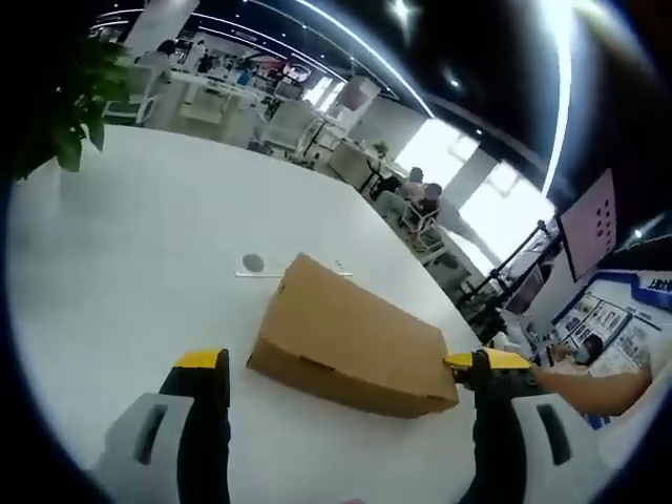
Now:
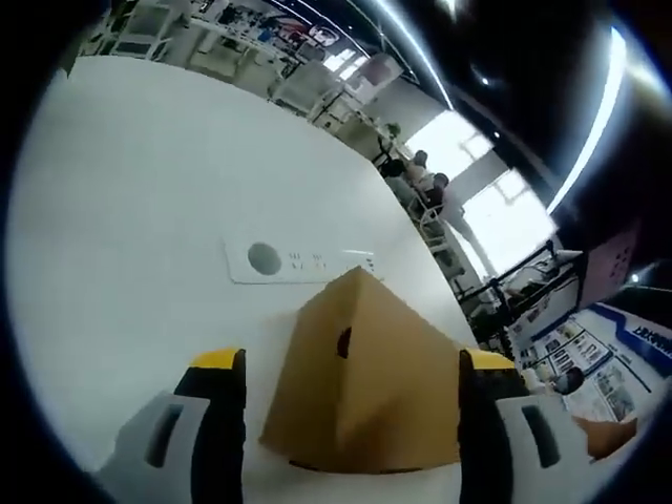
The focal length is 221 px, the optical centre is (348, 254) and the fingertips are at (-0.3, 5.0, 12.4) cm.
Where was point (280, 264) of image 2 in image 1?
[264, 266]
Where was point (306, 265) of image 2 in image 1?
[284, 265]
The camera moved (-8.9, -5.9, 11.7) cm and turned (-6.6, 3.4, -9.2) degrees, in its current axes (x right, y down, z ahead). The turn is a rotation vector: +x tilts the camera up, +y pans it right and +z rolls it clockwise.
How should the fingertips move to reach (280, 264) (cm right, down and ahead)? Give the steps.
In image 1: (264, 266)
Lens distortion: small
Without the rotation = (264, 266) rotated by (6.6, -3.4, 9.2) degrees = (249, 226)
Shift in y = 226 - 264 = -38 px
Pixels from centre = 226 - 254 = -28 px
Depth = (focal length * move down - pixels from centre * move ahead) / shift = (221 * (-5.9) - (-28) * 11.7) / (-38) = (-1303.9 - (-327.6)) / (-38) = -976.3 / (-38) = 25.7 cm
Right of the camera ≈ -8.2 cm
Down from the camera ≈ 1.2 cm
Offset = (right, down, depth) - fingertips = (-8.2, 1.2, 25.7) - (-0.3, 5.0, 12.4) = (-7.9, -3.8, 13.3) cm
Would the fingertips close on that exact spot? no
